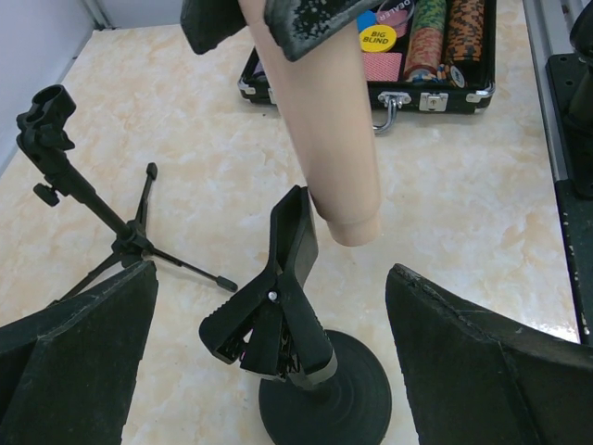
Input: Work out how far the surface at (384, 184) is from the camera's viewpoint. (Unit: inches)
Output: 17.5 inches, roughly.
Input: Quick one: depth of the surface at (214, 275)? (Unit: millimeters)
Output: 418 millimeters or so.
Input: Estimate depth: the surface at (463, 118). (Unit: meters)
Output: That's 0.474 meters.
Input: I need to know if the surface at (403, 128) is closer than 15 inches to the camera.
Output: no
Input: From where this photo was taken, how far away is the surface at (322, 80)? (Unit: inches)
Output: The camera is 5.0 inches from the surface at (322, 80).
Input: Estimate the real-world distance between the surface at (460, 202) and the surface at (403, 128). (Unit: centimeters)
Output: Roughly 11.7 centimeters in a straight line.
